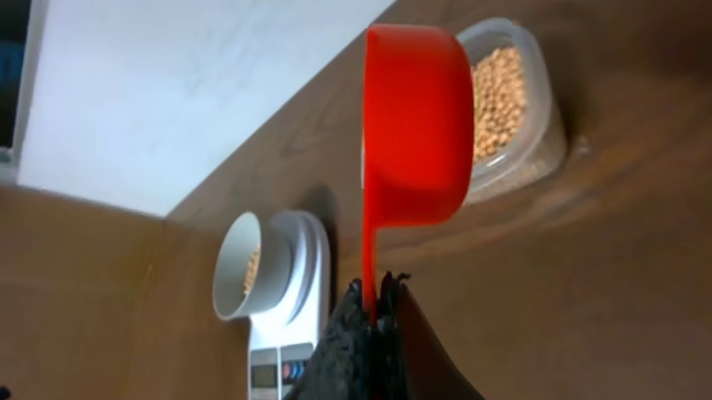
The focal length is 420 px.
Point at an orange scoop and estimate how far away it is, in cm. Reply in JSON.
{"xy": [417, 88], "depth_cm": 10.1}
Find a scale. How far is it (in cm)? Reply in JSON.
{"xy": [287, 326], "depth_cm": 46.3}
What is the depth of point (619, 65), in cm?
28.4
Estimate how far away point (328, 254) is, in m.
0.464
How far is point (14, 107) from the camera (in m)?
0.874
